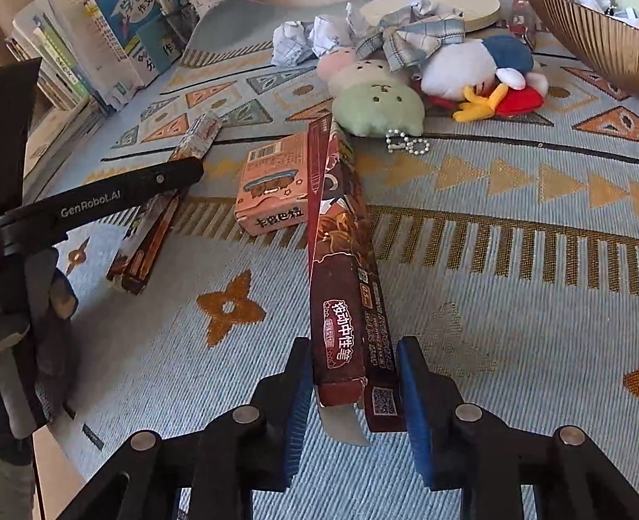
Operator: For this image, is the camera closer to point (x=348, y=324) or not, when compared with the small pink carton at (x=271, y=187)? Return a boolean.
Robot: true
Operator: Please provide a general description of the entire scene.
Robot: A table covered with a patterned cloth holds several cartons, plush toys, crumpled white material and part of a gold-coloured bowl, with books at the upper left. Two dark gripper jaws extend from the bottom edge on either side of a long dark red carton. Another black device, held by a gloved hand, is visible at the left.
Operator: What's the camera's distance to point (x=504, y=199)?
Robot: about 5.8 inches
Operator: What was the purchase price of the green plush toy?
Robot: The photo does not show its price.
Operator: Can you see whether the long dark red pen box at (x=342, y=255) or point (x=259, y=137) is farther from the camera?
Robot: point (x=259, y=137)
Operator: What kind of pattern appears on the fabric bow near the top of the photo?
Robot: A plaid pattern.
